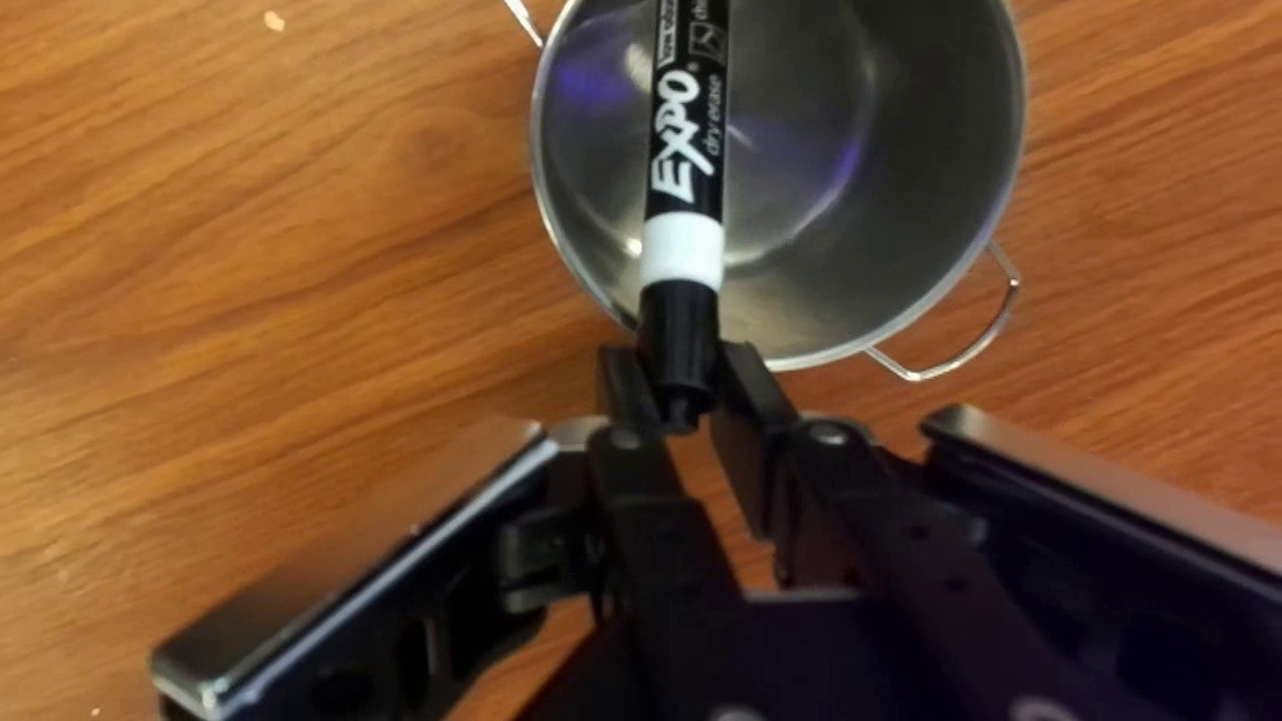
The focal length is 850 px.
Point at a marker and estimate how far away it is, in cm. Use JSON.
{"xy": [682, 261], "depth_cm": 16.8}
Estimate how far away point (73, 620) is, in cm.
28.5
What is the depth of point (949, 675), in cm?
7.4
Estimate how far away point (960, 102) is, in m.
0.187
